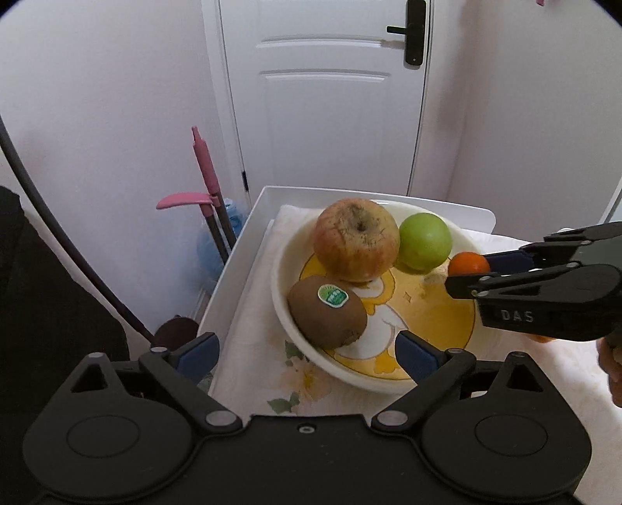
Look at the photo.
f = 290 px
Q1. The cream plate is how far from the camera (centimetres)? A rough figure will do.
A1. 24 cm

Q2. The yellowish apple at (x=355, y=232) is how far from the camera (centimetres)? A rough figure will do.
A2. 21 cm

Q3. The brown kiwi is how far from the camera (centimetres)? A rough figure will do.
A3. 19 cm

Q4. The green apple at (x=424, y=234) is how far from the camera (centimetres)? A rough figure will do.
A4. 23 cm

